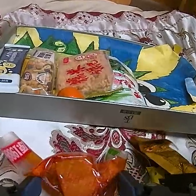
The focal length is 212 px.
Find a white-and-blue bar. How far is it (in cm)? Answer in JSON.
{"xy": [4, 69], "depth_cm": 23.4}
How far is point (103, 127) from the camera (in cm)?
24.7
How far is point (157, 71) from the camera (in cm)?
39.8
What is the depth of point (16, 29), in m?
0.384
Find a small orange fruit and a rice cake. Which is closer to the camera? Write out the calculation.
Small orange fruit: pixel (69, 92), depth ~ 23.2 cm
Rice cake: pixel (85, 73), depth ~ 26.6 cm
Depths: 23.2 < 26.6
Closer to the camera: small orange fruit
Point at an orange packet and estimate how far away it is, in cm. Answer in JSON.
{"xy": [82, 182], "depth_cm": 14.7}
